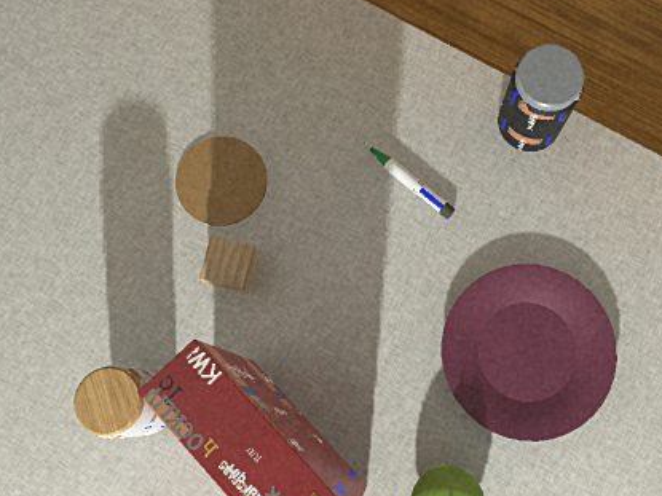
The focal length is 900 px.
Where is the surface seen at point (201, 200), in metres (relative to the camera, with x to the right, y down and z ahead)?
(-0.141, -0.053, 0.994)

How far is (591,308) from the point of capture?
3.058 feet

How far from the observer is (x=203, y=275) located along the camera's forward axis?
936 mm

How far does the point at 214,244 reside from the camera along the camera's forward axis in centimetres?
94.1

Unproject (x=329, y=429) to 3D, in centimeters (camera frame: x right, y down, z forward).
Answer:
(-0.1, 18.8, 94.4)

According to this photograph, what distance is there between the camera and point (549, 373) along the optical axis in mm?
934

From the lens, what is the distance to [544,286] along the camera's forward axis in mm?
943

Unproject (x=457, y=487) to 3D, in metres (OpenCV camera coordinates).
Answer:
(0.120, 0.227, 0.864)

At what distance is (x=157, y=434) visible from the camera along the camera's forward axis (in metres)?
0.956

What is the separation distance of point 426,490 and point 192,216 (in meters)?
0.381

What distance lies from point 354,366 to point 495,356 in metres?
0.148

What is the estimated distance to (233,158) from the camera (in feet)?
3.281

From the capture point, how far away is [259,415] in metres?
0.666

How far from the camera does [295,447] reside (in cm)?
68.0
